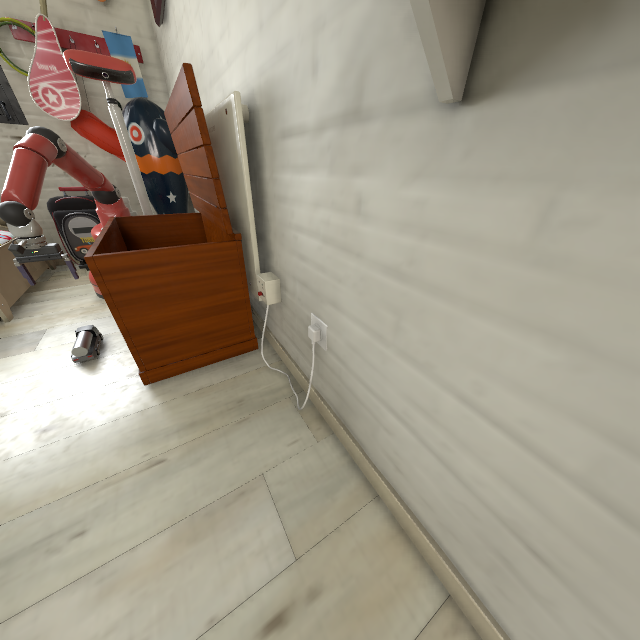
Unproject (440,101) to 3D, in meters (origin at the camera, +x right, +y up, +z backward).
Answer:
(0.126, 0.229, -0.254)

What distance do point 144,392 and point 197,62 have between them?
1.324 metres

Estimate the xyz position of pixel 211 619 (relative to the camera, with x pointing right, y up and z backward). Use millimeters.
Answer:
(-193, -532, -430)

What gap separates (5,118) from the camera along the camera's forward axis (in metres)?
1.503

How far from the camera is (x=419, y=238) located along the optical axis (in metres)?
0.335

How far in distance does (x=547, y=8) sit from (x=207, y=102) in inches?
49.22

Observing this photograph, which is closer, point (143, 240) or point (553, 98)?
point (553, 98)

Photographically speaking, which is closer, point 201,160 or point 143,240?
point 201,160

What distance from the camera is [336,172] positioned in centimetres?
44.5

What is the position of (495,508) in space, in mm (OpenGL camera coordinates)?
(247, -265, -341)

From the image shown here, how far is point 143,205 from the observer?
1450 millimetres

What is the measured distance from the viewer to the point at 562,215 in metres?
0.209

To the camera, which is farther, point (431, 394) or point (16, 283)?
point (16, 283)

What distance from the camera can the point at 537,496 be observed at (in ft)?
0.947

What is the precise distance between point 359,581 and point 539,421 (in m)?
0.480

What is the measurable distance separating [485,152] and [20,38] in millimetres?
2661

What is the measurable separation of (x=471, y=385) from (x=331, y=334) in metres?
0.345

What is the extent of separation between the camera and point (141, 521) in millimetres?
547

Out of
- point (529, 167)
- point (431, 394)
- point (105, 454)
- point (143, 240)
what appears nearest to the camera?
point (529, 167)

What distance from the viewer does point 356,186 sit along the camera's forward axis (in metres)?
0.410

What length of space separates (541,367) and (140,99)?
7.988ft

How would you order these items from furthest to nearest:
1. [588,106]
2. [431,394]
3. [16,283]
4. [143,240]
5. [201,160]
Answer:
1. [16,283]
2. [143,240]
3. [201,160]
4. [431,394]
5. [588,106]

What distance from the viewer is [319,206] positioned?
0.521 meters
